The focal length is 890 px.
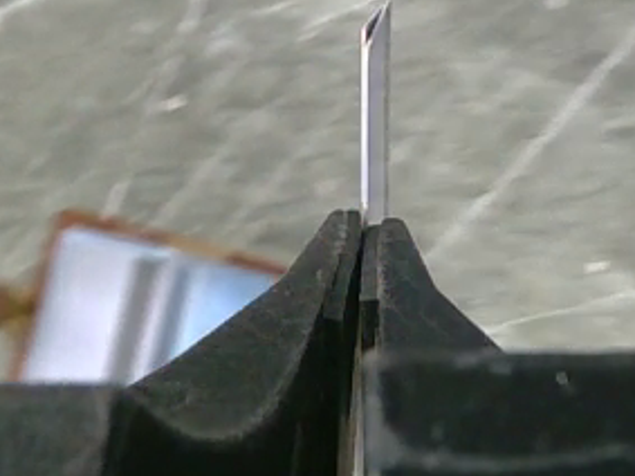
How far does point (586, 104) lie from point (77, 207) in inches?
9.25

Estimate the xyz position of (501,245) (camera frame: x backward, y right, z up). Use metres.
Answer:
(-0.344, 0.072, -0.003)

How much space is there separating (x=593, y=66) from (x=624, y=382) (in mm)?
328

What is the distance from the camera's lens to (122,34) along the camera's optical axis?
424 mm

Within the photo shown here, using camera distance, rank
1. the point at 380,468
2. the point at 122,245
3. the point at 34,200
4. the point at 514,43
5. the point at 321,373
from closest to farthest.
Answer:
the point at 380,468
the point at 321,373
the point at 514,43
the point at 122,245
the point at 34,200

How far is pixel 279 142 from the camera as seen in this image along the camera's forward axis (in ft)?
1.267

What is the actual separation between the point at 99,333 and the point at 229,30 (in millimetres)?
144

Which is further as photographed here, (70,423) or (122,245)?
(122,245)

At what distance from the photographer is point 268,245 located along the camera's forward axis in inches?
15.05

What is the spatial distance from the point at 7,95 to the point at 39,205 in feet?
0.201

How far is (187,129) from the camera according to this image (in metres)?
0.405

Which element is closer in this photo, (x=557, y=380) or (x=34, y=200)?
(x=557, y=380)

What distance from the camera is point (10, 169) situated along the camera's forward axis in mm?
439

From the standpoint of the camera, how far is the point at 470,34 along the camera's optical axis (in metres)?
0.358

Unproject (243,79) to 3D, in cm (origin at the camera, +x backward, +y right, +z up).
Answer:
(-39.6, -3.3, 7.1)

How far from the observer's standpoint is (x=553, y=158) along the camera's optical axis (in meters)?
0.340

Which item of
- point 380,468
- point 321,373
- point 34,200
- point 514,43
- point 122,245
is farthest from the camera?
point 34,200

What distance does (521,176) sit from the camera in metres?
0.344

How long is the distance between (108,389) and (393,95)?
0.341 metres

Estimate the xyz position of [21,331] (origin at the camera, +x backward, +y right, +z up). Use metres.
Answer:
(-0.416, -0.131, -0.040)

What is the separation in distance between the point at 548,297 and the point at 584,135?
0.211 feet

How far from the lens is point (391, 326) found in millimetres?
95
